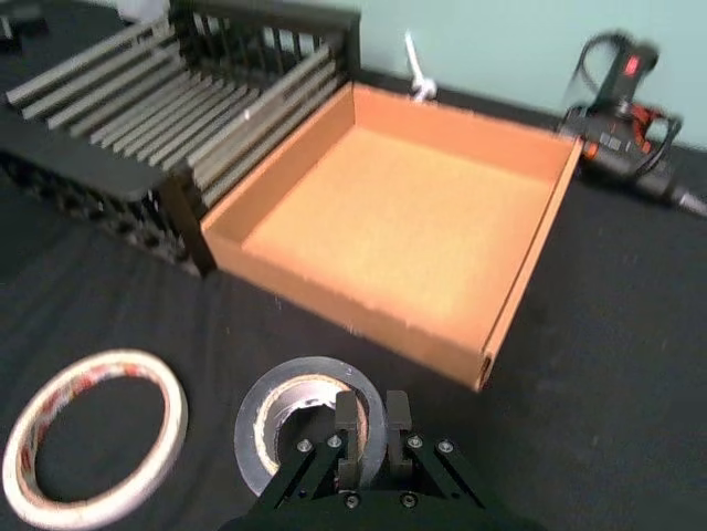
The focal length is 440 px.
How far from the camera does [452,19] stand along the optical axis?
411mm

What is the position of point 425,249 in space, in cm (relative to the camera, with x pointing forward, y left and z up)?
(31.2, -5.0, 1.6)

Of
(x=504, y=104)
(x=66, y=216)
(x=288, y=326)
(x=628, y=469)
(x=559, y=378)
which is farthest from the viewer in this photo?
(x=504, y=104)

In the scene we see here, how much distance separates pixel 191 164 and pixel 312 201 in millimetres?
108

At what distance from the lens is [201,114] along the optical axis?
1.406ft

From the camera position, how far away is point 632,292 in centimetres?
27.9

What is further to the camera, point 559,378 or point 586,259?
point 586,259

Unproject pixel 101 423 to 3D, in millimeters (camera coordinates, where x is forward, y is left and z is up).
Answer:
(246, 146, -86)

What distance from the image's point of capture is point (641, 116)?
32.5cm

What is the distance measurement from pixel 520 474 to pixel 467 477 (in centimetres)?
9.4

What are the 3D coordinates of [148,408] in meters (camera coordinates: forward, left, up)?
(0.250, 0.120, -0.079)

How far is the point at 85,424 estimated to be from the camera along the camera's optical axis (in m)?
0.246

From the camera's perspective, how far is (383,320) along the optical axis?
0.244 m

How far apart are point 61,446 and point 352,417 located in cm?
18.4

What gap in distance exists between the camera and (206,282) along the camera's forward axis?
0.306 metres

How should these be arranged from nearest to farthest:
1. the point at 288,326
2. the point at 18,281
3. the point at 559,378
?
the point at 559,378 < the point at 288,326 < the point at 18,281

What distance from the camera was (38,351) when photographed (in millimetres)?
280

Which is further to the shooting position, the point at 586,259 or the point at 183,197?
the point at 586,259

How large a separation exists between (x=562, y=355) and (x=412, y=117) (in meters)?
0.232

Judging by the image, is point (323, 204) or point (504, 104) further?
point (504, 104)

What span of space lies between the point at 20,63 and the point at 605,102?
2.222ft

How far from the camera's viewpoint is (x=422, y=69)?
1.515 ft

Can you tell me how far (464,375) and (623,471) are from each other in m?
0.088
